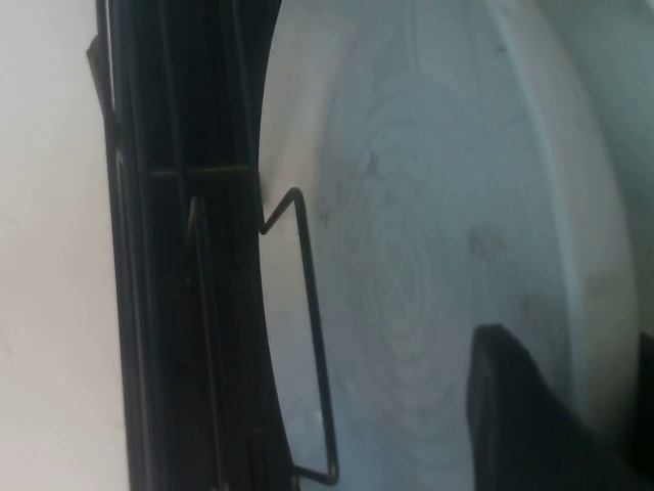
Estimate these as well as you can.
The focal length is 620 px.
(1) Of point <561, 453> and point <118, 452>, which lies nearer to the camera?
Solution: It's point <561, 453>.
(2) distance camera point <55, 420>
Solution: Depth: 9.9 inches.
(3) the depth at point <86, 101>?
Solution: 11.1 inches from the camera.
